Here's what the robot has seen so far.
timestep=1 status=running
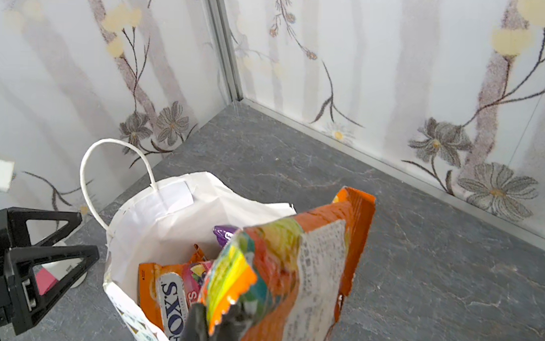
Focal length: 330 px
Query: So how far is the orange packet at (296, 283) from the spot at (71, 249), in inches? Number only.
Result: 11.1
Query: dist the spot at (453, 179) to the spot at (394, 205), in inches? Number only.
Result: 4.4
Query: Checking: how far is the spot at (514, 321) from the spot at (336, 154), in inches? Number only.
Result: 14.0
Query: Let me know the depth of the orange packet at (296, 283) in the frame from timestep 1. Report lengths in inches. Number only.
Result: 4.4
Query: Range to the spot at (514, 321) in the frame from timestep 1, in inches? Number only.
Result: 21.5
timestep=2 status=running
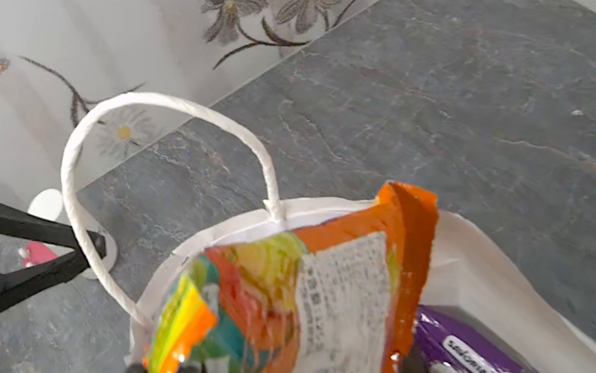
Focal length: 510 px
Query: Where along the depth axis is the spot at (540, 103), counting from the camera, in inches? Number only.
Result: 21.3
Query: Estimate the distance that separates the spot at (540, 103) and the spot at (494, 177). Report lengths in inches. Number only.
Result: 3.3
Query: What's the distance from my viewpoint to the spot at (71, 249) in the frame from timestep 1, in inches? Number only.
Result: 12.0
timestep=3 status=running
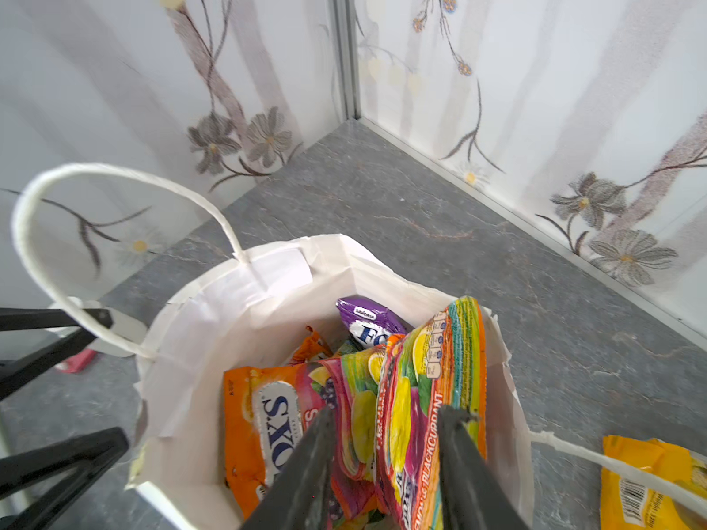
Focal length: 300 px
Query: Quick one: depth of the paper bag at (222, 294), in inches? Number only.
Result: 8.8
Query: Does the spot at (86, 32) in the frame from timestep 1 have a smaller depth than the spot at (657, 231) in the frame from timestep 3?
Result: Nope
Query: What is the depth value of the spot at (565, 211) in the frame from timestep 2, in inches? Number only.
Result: 19.4
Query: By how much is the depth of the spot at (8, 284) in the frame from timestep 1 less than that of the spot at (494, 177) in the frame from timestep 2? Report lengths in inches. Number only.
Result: 9.8
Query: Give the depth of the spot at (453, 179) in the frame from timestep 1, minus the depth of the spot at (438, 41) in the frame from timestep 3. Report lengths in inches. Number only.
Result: 9.2
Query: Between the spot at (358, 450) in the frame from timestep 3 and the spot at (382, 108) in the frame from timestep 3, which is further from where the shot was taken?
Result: spot at (382, 108) in the frame from timestep 3
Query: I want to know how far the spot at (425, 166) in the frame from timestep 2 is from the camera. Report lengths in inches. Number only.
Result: 20.9
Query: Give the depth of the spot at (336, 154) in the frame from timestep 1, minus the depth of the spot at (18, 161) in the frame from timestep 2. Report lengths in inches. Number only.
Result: 7.8
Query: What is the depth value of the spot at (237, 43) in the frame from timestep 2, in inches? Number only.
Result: 24.6
